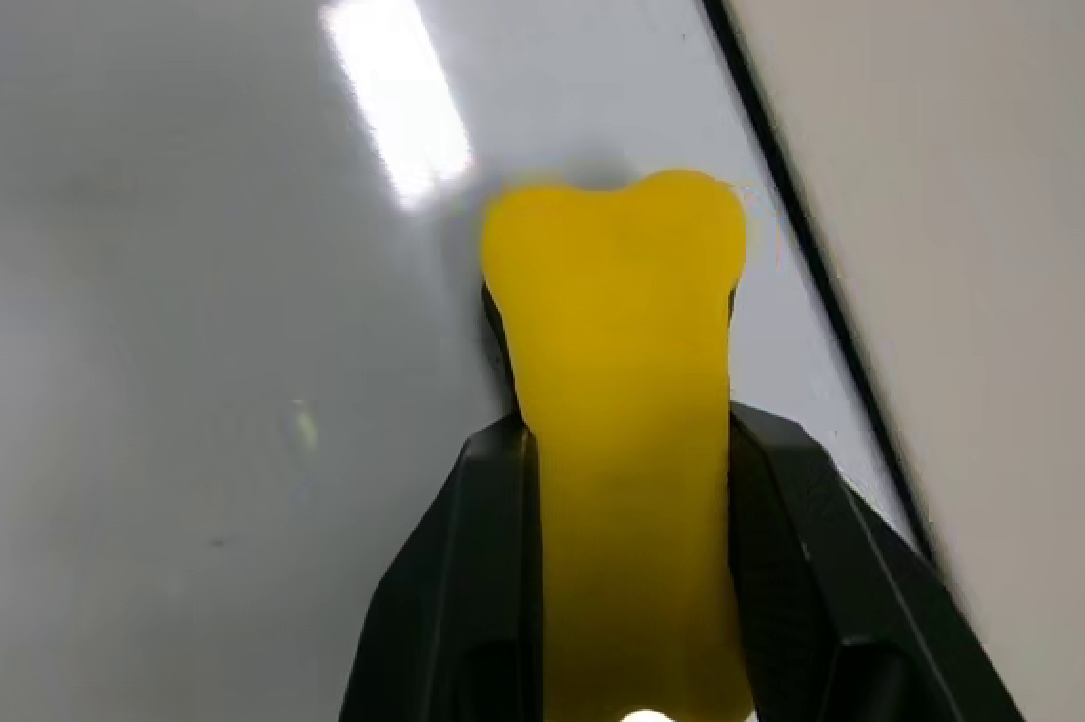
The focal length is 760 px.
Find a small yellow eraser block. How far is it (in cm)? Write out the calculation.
Location: (611, 284)
Endpoints: (611, 191), (633, 709)
Size in pixels = sqrt((633 - 611)^2 + (709 - 191)^2) = 518 px
Real size: about 6.1 cm
Distance = focal length * real size / size in pixels = 760 * 6.1 / 518 = 8.9 cm
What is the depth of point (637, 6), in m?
0.117
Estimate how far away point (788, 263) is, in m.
0.123
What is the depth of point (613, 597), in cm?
8.5
